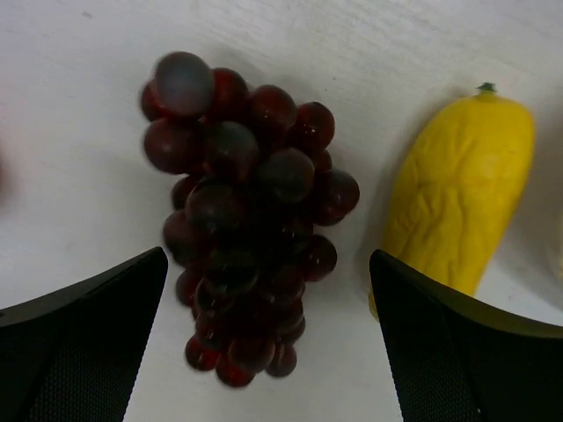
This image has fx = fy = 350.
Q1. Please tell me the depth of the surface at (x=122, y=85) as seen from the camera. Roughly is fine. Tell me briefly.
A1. Maybe 15 centimeters.

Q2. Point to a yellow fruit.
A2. (x=457, y=193)

